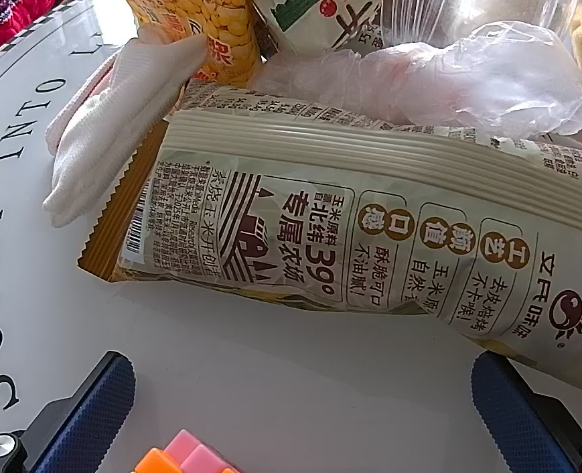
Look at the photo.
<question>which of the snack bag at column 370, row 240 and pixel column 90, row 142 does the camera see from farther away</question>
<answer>pixel column 90, row 142</answer>
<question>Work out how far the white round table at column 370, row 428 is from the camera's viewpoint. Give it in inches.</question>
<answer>4.2</answer>
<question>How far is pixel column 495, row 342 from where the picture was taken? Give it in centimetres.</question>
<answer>9.8</answer>
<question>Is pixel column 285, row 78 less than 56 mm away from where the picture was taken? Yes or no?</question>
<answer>No.</answer>
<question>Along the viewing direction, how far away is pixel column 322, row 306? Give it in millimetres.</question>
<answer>119</answer>
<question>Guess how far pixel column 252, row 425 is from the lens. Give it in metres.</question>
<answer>0.108</answer>
